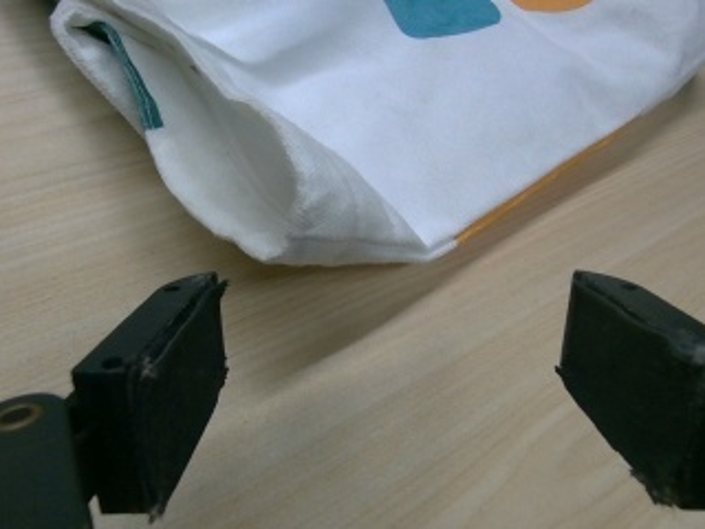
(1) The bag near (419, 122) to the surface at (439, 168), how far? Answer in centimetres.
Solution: 2.2 centimetres
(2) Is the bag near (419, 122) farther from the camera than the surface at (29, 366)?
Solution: yes
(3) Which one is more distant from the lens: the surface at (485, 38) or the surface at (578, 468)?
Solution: the surface at (485, 38)
